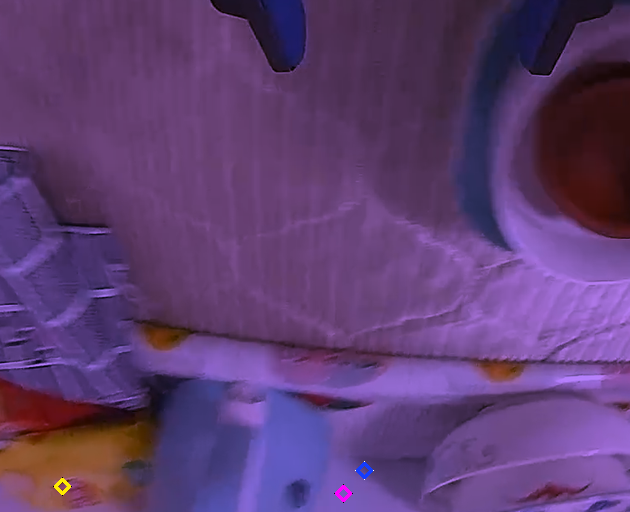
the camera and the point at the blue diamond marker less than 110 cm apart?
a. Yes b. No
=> a
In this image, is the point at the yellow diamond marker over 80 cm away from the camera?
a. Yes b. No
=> b
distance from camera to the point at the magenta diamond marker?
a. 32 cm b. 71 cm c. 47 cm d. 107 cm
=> c
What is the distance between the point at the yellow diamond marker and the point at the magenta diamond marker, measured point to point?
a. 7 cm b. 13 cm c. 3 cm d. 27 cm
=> d
